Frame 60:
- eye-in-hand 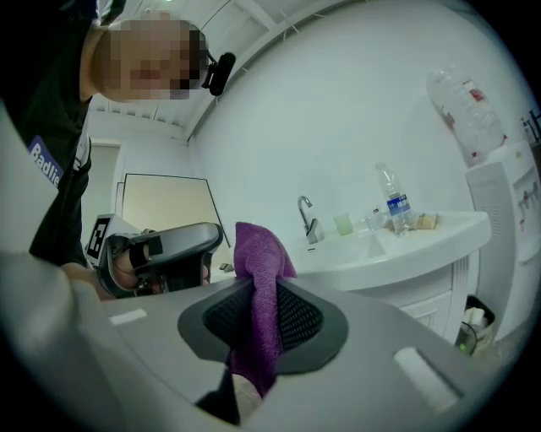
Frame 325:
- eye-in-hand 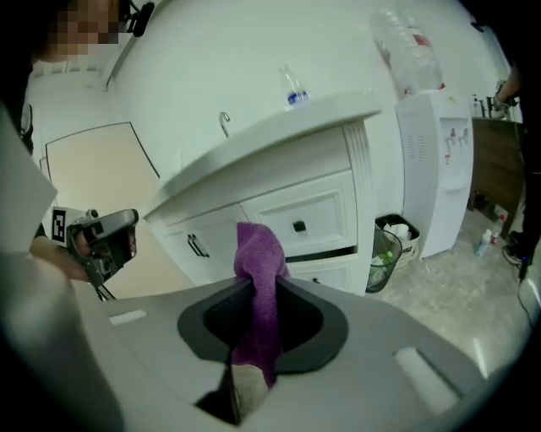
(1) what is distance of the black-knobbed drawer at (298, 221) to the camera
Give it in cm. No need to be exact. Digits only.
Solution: 33
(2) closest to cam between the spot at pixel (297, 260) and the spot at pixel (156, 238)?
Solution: spot at pixel (297, 260)
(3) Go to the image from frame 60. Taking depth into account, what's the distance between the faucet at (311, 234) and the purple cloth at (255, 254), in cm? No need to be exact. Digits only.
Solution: 62
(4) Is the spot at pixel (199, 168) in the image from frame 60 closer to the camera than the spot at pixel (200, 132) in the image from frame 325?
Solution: No.
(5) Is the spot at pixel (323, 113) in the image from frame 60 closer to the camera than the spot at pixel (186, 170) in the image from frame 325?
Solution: No.
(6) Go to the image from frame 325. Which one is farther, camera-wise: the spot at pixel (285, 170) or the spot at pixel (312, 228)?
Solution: spot at pixel (312, 228)
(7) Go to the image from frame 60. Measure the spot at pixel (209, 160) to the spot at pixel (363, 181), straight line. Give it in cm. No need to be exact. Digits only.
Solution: 165
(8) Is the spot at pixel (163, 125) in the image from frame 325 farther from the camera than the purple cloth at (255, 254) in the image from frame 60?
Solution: Yes.
